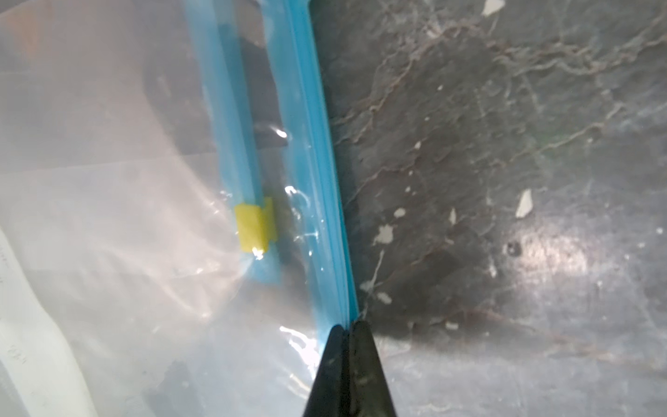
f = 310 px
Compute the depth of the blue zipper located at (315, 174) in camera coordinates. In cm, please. 9 centimeters
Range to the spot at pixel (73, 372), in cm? 16 centimeters
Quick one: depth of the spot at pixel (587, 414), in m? 0.09 meters
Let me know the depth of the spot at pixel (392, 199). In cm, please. 9 centimeters
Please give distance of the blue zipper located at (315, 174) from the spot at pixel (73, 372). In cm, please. 15 centimeters
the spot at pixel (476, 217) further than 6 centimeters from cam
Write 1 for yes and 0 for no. 1
